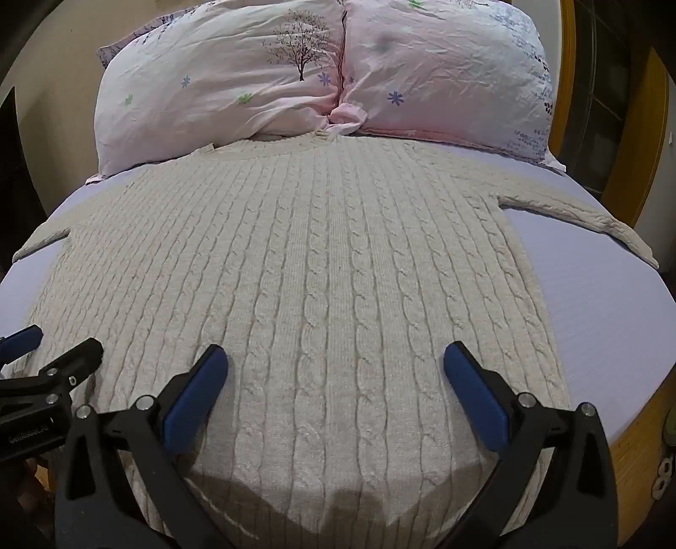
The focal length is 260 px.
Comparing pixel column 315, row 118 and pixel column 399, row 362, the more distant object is pixel column 315, row 118.
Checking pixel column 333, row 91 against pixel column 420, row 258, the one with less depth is pixel column 420, row 258.
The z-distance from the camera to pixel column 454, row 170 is 27.4cm.
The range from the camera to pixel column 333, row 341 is 12.5cm.
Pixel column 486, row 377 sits 7.9cm from the camera.
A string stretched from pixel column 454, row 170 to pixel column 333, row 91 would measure 26.1cm.
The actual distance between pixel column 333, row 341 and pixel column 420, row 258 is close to 8.3cm.
